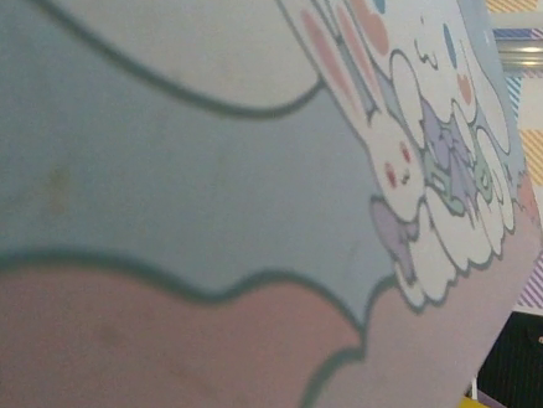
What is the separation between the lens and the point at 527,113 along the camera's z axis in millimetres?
725

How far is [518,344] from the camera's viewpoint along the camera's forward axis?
0.455m

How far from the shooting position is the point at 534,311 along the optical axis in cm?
64.4

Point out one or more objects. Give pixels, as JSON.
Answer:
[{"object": "tin", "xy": [167, 153]}]

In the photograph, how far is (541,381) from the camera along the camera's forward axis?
1.438 ft

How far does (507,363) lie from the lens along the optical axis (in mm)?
453

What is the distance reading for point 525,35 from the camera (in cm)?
71.4
